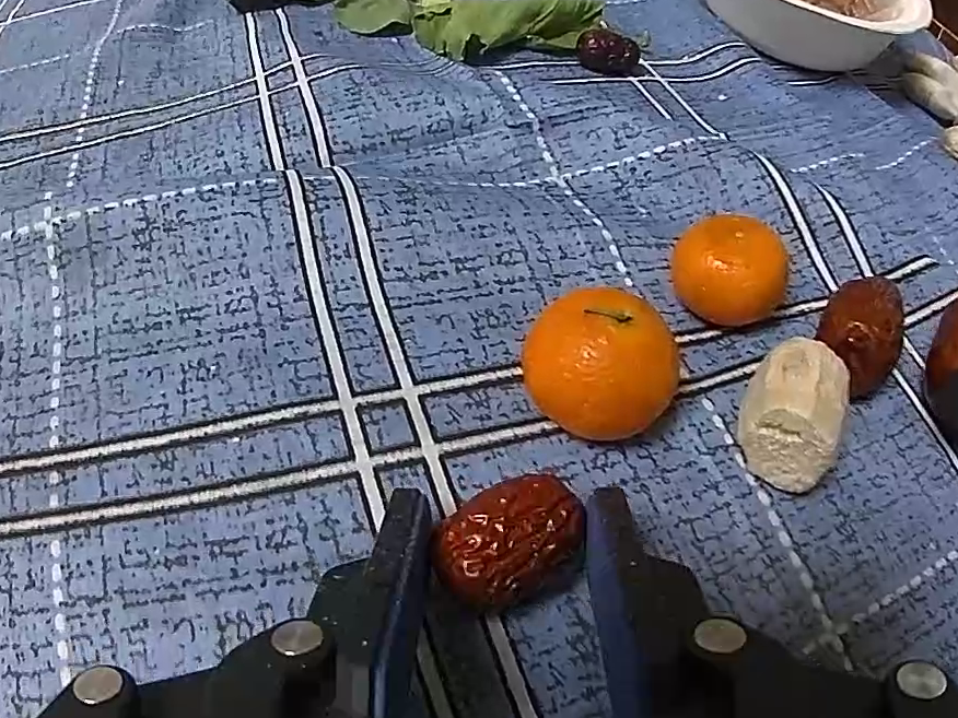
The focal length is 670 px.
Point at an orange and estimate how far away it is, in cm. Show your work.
Location: (599, 359)
Edges: (537, 317), (665, 408)
Size in the image = √((665 - 537)² + (408 - 317)²) = 157 px
Real size ≈ 3.4 cm
Depth = focal length · real size / size in the image = 670 · 3.4 / 157 = 14.5 cm
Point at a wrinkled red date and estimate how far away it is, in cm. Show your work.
Location: (509, 536)
Edges: (451, 588), (564, 485)
Size in the image = √((564 - 451)² + (588 - 485)²) = 153 px
Real size ≈ 2.8 cm
Depth = focal length · real size / size in the image = 670 · 2.8 / 153 = 12.3 cm
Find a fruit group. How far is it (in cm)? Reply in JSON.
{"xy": [861, 324], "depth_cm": 16.5}
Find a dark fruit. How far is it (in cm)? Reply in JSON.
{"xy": [606, 53], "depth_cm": 26.6}
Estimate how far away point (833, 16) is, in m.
0.27
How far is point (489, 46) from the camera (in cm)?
25.9
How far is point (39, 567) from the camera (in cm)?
10.9
